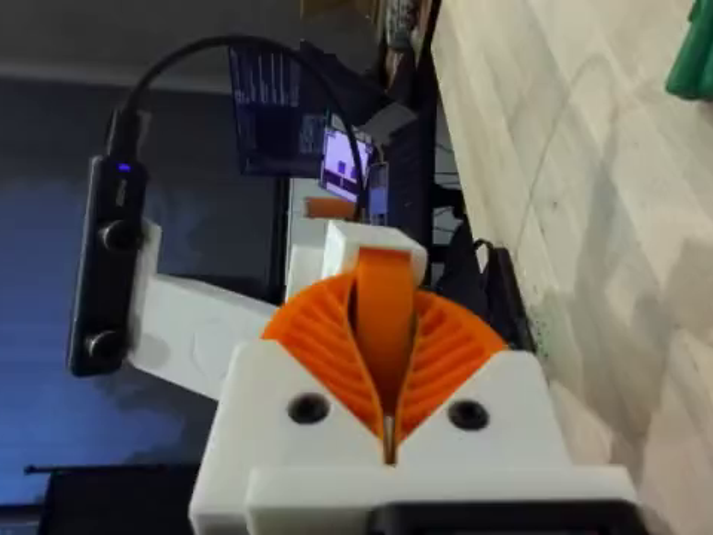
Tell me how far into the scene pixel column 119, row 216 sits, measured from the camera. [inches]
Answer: The depth is 11.1 in.
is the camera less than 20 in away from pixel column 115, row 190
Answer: Yes
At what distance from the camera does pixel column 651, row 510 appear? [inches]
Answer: Looks like 11.0 in.
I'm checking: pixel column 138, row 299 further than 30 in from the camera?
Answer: No
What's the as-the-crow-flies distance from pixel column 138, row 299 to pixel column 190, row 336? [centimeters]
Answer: approx 3.5 cm
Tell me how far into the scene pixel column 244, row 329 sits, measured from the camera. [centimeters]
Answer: Maybe 31.2 cm.
